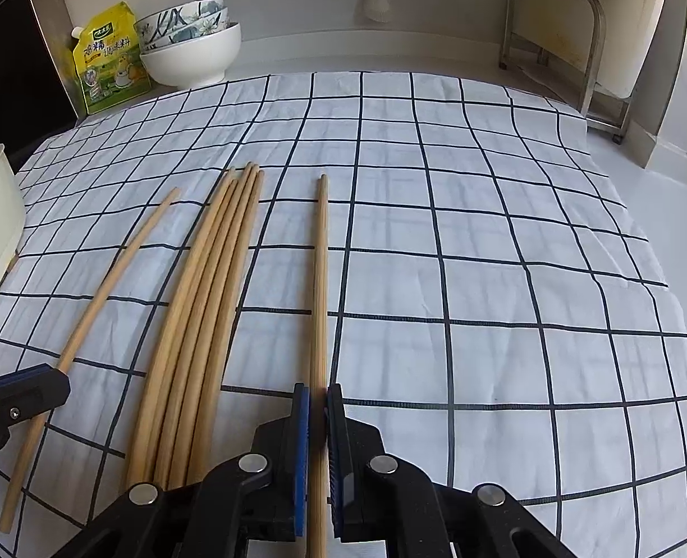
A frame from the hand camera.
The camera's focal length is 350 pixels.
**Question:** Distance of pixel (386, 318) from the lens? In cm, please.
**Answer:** 15

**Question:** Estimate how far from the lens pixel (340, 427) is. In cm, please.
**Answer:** 9

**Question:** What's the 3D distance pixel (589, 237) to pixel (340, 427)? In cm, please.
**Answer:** 20

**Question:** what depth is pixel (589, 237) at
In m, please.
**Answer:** 0.18

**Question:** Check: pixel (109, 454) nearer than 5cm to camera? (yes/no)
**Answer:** no

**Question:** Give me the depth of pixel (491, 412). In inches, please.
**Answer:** 5

